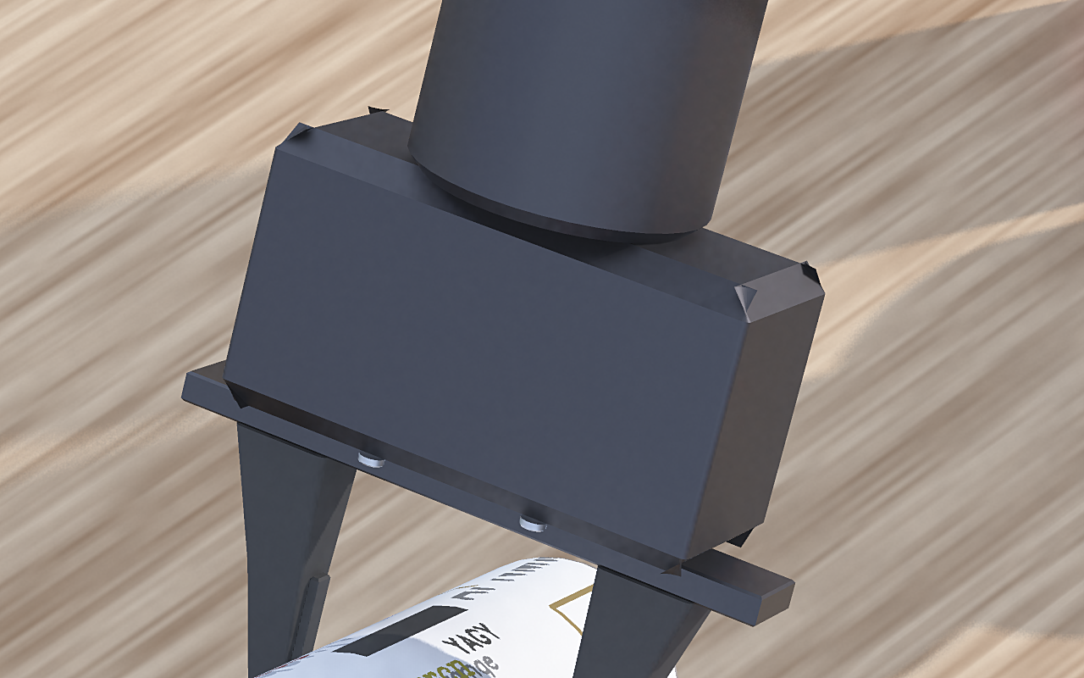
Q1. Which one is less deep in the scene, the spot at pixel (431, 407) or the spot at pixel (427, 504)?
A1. spot at pixel (431, 407)

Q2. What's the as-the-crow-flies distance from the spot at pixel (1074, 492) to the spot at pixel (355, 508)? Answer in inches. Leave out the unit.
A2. 6.8

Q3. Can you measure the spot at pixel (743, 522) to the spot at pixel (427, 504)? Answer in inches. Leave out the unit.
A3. 11.1

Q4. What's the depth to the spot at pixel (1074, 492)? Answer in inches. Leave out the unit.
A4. 44.0

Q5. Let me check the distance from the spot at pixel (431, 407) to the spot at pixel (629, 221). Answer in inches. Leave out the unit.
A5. 2.1

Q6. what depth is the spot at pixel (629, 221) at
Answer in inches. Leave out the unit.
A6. 32.0

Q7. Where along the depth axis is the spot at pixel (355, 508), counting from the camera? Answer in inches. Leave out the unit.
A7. 43.9

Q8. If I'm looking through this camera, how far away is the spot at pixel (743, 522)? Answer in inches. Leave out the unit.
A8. 33.0

